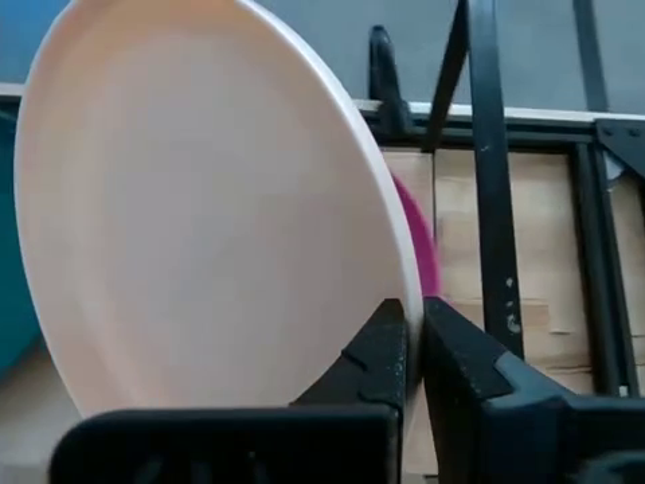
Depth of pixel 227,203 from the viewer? Around 14.1 centimetres.
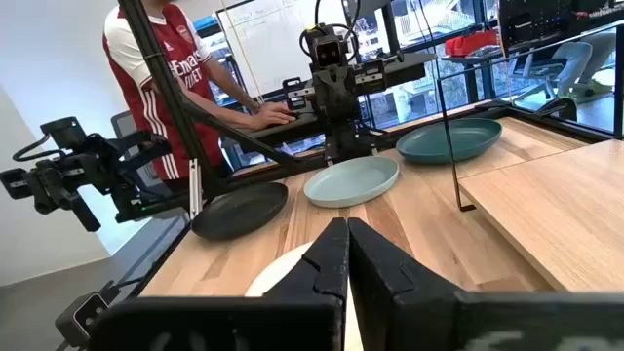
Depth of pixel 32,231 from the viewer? Around 255.9 centimetres.
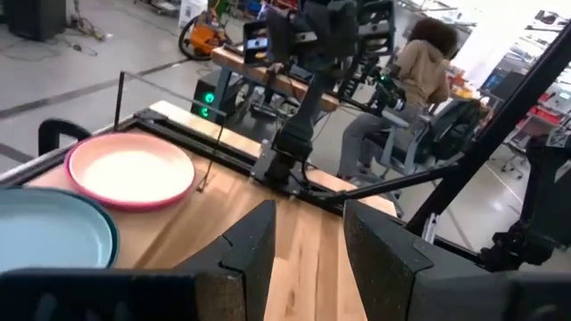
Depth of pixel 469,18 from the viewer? Around 419.2 centimetres.
